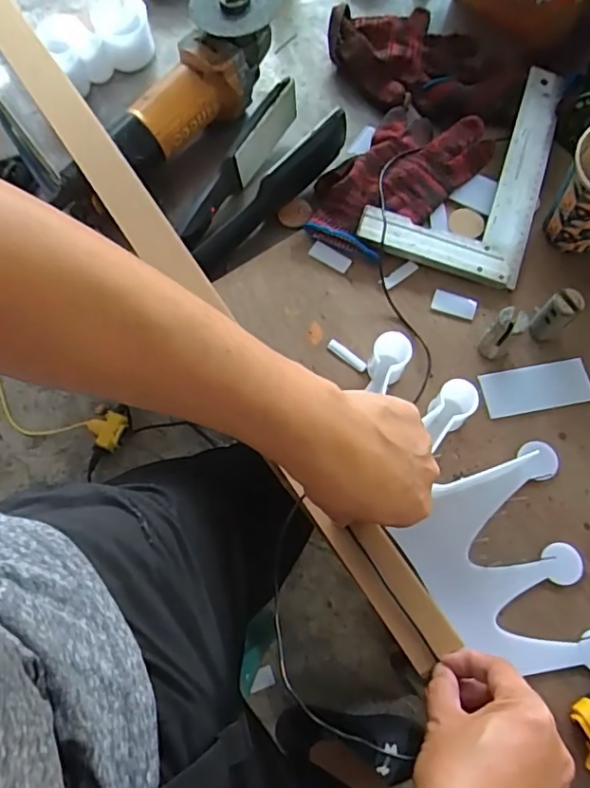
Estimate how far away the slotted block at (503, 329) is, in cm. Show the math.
Endpoints: (520, 310), (487, 359)
Real size: about 5.0 cm
Size in the image = sqrt((520 - 487)^2 + (359 - 310)^2) = 59 px
Focal length: about 560 px
Depth = focal length * real size / size in the image = 560 * 5.0 / 59 = 47.5 cm
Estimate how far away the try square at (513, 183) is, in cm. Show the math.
Endpoints: (533, 67), (471, 280)
Real size: about 21.7 cm
Size in the image = sqrt((533 - 471)^2 + (280 - 67)^2) = 222 px
Depth = focal length * real size / size in the image = 560 * 21.7 / 222 = 54.7 cm
